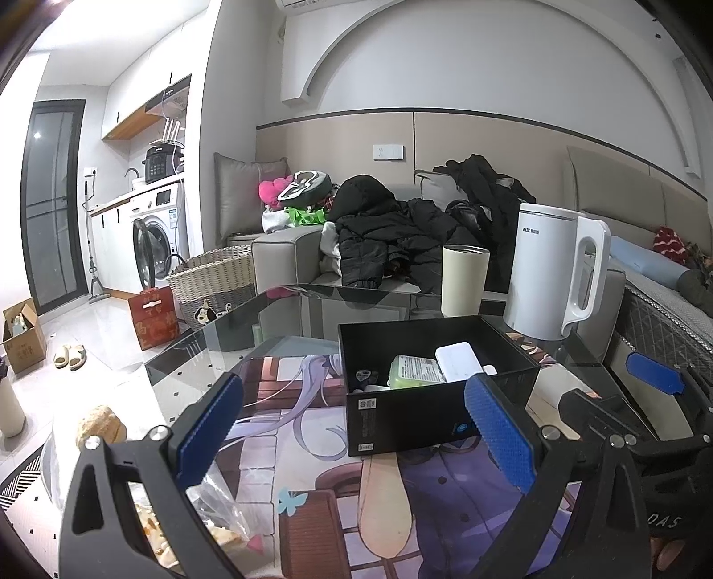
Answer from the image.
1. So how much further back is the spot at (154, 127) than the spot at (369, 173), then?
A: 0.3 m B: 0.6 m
A
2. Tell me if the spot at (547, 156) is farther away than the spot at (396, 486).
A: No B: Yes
B
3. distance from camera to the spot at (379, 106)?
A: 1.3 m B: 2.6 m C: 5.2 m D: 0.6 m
A
